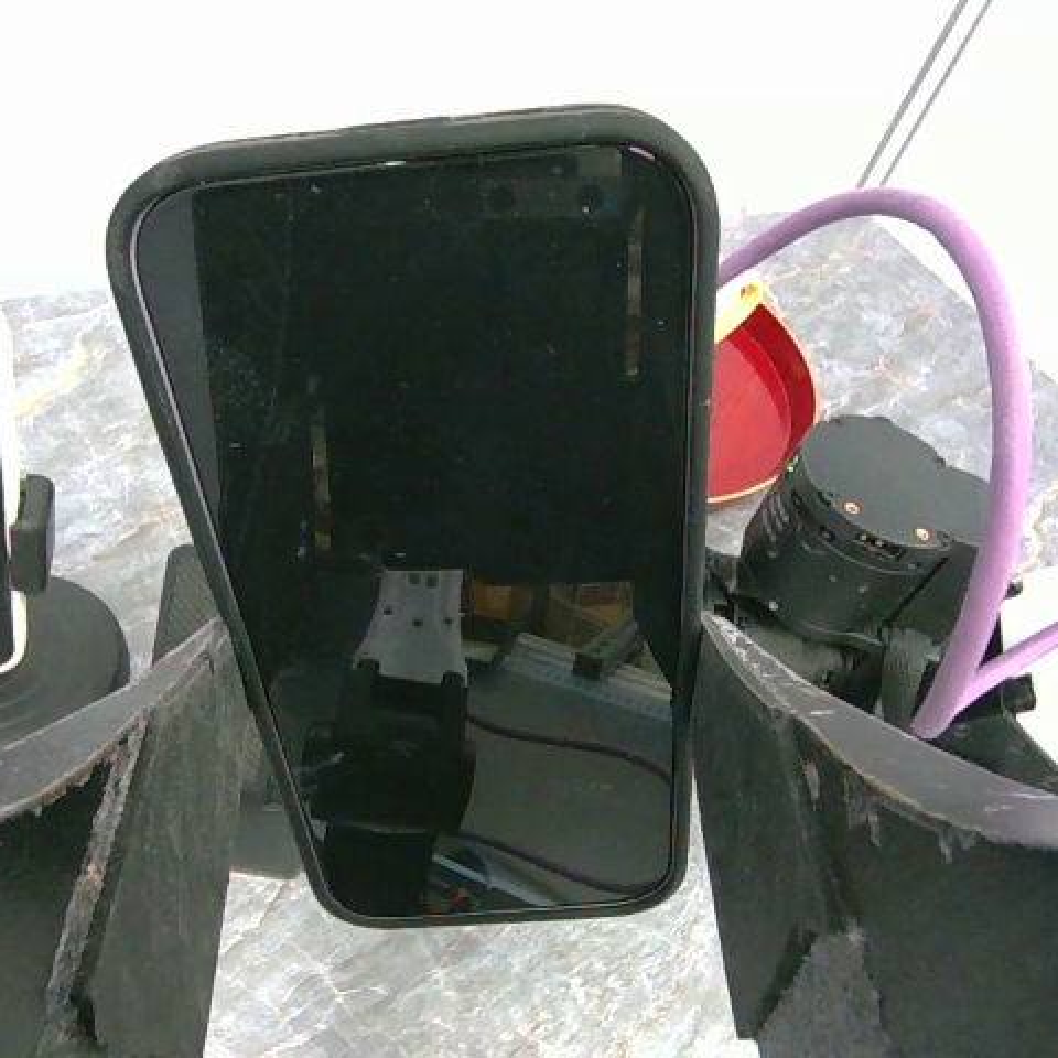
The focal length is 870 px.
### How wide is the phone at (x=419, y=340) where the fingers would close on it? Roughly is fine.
The estimated width of the phone at (x=419, y=340) is 7 centimetres.

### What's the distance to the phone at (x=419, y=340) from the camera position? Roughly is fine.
The camera is separated from the phone at (x=419, y=340) by 11 centimetres.

